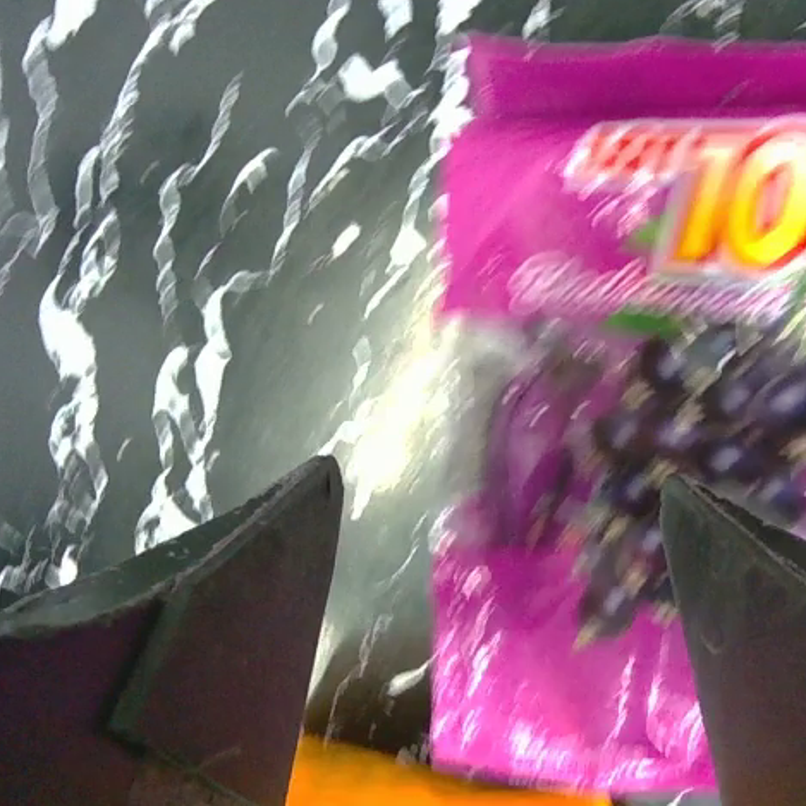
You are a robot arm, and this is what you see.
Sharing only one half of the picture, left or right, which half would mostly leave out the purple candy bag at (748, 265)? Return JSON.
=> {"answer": "left"}
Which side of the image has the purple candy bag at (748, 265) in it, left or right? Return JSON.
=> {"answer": "right"}
